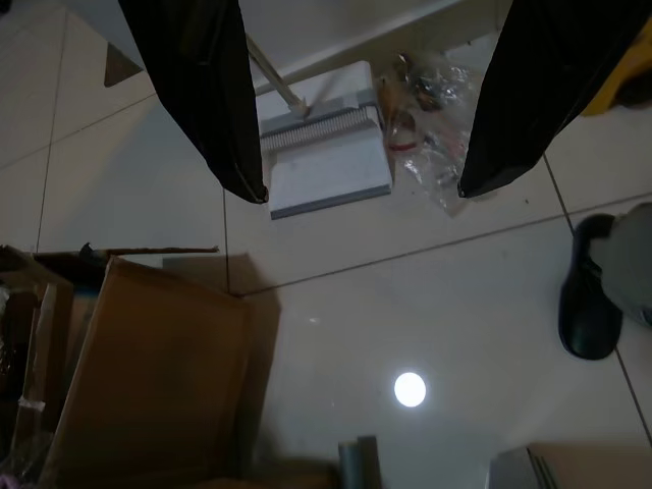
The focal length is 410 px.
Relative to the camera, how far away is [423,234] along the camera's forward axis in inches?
25.20

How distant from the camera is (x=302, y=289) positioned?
69.6 centimetres

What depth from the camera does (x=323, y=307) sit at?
674 millimetres

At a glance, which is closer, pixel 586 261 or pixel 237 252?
pixel 586 261

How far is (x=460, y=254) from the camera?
2.011 feet

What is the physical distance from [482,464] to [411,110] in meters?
0.526

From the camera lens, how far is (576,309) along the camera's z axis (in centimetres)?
52.2

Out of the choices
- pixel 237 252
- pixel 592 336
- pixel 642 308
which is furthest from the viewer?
pixel 237 252

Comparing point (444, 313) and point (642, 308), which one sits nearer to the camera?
point (642, 308)

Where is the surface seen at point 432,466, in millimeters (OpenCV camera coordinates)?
(148, 299, 556)

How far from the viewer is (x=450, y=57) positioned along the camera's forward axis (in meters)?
0.707

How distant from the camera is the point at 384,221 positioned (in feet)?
2.198

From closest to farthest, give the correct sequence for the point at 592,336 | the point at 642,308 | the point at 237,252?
the point at 642,308
the point at 592,336
the point at 237,252

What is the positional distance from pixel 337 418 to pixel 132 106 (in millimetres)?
889

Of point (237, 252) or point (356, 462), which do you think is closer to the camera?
point (356, 462)

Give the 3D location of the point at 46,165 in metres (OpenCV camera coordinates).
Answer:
(-0.751, -0.230, 1.074)

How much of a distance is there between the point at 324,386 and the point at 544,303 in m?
0.348

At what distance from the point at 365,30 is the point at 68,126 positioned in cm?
87.6

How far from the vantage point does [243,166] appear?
9.0 centimetres

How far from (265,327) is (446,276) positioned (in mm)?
318

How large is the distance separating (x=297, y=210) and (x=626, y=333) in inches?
20.56

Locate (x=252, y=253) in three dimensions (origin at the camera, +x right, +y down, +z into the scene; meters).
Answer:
(-0.138, 0.004, 0.754)

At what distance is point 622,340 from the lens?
1.691ft
